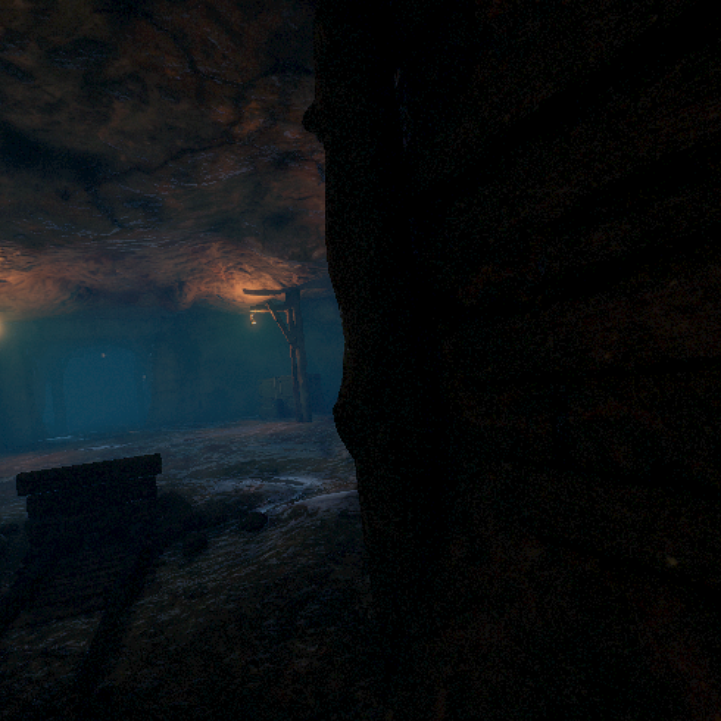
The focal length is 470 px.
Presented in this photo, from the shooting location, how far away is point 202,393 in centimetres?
2303

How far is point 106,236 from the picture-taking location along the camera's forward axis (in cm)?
881

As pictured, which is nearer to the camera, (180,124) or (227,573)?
(227,573)

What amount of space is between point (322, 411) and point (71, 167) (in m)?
14.6

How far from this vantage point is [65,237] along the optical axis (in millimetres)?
8654

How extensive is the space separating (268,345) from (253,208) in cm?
1521

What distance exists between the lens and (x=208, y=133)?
6308 mm

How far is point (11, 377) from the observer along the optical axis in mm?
19722

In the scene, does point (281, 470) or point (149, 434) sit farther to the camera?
point (149, 434)

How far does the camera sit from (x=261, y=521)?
446 cm

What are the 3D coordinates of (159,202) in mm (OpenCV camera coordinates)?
(-3617, -2810, 8217)

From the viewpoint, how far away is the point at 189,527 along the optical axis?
4738mm

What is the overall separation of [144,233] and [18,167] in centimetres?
285

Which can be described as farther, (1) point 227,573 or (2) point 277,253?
(2) point 277,253

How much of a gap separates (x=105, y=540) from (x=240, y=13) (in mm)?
5232

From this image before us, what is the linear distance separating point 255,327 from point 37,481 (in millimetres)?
19590

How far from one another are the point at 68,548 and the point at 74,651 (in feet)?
6.91

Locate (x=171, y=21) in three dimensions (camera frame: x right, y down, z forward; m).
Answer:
(-1.85, -3.27, 4.44)

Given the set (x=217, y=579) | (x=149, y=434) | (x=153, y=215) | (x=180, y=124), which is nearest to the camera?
(x=217, y=579)

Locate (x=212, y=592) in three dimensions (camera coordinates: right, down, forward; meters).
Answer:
(-0.95, 1.47, 2.98)

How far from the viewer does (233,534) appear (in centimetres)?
440

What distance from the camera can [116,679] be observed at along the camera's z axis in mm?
2194

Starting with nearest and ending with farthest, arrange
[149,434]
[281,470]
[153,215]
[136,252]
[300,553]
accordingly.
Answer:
[300,553], [281,470], [153,215], [136,252], [149,434]
